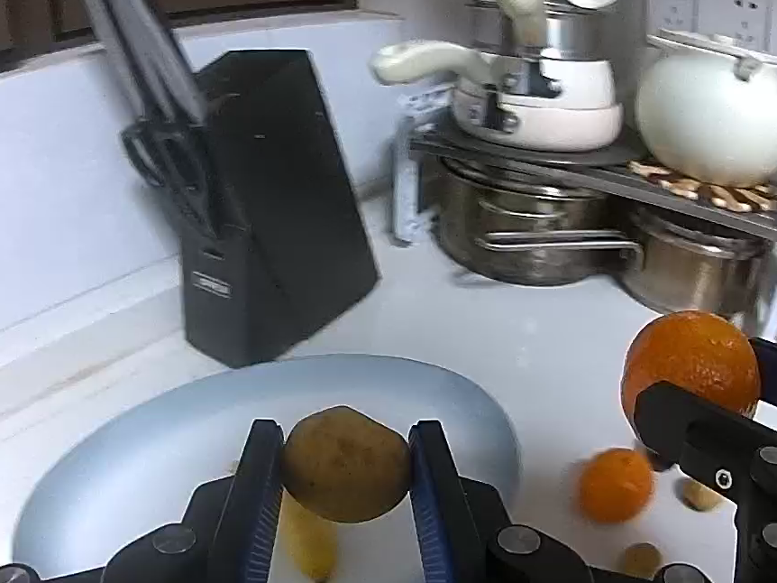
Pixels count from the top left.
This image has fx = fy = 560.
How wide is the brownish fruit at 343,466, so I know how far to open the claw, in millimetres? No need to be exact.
about 27 mm
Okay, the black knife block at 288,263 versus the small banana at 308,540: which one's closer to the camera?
the small banana
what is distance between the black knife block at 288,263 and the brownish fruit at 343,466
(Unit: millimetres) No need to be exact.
about 316 mm
